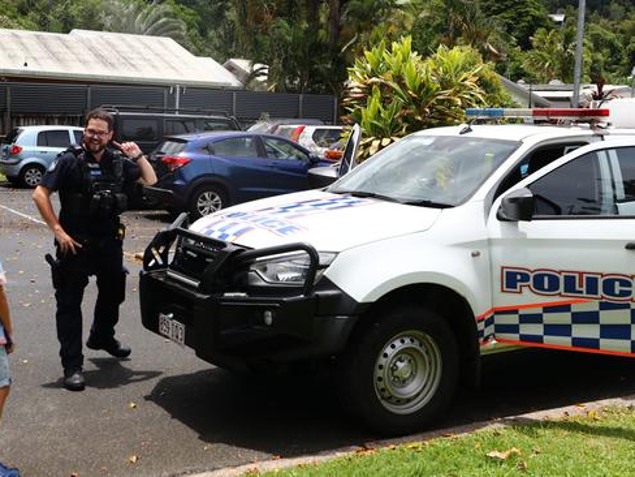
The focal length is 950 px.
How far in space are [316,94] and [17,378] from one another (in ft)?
96.1

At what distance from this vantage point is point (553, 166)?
6207mm

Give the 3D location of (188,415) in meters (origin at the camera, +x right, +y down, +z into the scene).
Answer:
(-0.81, 1.10, 5.90)

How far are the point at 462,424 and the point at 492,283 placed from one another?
896 millimetres

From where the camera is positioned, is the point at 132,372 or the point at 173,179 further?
the point at 173,179

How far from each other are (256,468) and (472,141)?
2.86m

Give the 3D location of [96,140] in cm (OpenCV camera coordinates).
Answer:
(-148, -66, 634)

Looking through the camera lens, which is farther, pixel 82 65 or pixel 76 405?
pixel 82 65

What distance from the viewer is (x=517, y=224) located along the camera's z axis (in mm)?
5929

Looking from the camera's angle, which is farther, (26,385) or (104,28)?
(104,28)

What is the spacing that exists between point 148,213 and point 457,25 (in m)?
36.1

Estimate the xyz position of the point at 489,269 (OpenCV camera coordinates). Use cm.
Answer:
(106, 19, 580)

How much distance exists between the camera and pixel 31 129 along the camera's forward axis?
71.8 ft

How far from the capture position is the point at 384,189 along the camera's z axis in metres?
6.48

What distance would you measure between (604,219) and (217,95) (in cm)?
2429

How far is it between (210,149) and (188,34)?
211ft

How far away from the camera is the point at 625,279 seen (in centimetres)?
608

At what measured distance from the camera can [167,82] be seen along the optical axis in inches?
1290

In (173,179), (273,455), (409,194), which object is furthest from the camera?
(173,179)

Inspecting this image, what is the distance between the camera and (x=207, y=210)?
52.3 ft

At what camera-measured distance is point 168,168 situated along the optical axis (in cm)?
1585

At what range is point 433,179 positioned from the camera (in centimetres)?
631

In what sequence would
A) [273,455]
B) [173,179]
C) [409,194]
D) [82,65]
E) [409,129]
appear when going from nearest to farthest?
[273,455] < [409,194] < [409,129] < [173,179] < [82,65]
